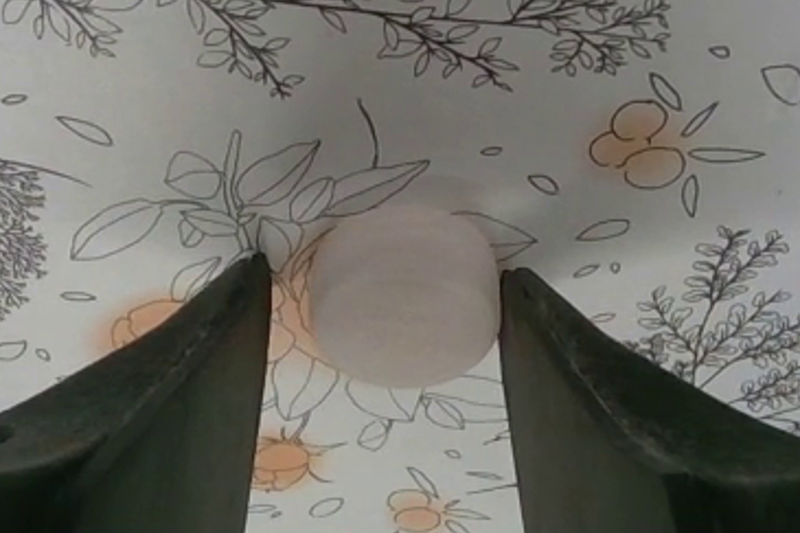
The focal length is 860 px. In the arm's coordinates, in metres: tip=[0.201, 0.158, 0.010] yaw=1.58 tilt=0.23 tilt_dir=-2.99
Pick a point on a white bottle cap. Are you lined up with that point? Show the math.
White bottle cap: pixel (400, 295)
Spot straight below the gripper: (382, 280)
Error right in the picture ≈ 0.003 m
Error up in the picture ≈ 0.005 m
Picture right, in the arm's axes = (cos(yaw), sin(yaw)) = (cos(1.58), sin(1.58)) = (-0.009, 1.000)
Picture up, in the arm's axes = (-sin(yaw), cos(yaw)) = (-1.000, -0.009)
Move = error right * picture right + error up * picture up = 0.003 * (-0.009, 1.000) + 0.005 * (-1.000, -0.009) = (-0.005, 0.003) m
Target = tip + move = (0.201, 0.158) + (-0.005, 0.003) = (0.196, 0.161) m
Length of the move = sqrt((-0.005)^2 + 0.003^2) = 0.006 m
Lined up (within 0.02 m)? 0.006 < 0.02, so yes
